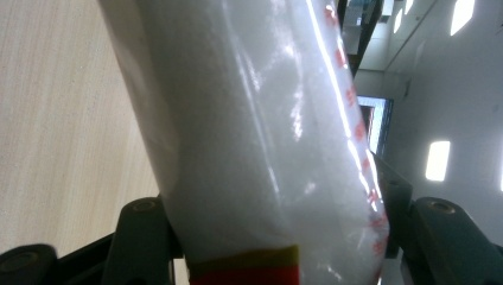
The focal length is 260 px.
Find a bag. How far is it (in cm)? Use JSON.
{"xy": [255, 137], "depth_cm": 5.9}
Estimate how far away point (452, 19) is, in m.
2.618
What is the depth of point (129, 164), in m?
0.265
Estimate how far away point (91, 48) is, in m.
0.195
